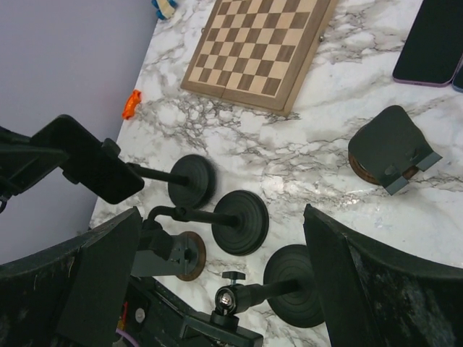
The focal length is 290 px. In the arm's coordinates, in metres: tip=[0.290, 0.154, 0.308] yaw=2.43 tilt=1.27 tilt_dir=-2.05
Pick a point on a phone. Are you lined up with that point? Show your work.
Phone: at (431, 54)
Spot straight below the gripper: (360, 245)
Error right in the picture ≈ 0.127 m
Error up in the picture ≈ 0.235 m
Picture right, in the arm's axes = (cos(yaw), sin(yaw)) = (cos(2.43), sin(2.43)) = (-0.757, 0.653)
Picture up, in the arm's axes = (-sin(yaw), cos(yaw)) = (-0.653, -0.757)
Move = error right × picture right + error up × picture up = 0.127 × (-0.757, 0.653) + 0.235 × (-0.653, -0.757) = (-0.250, -0.095) m
Target = tip + move = (0.290, 0.154) + (-0.250, -0.095) = (0.040, 0.059) m
Length of the move = √((-0.250)² + (-0.095)²) = 0.267 m
Lined up (within 0.02 m)? 0.267 ≥ 0.02, so no
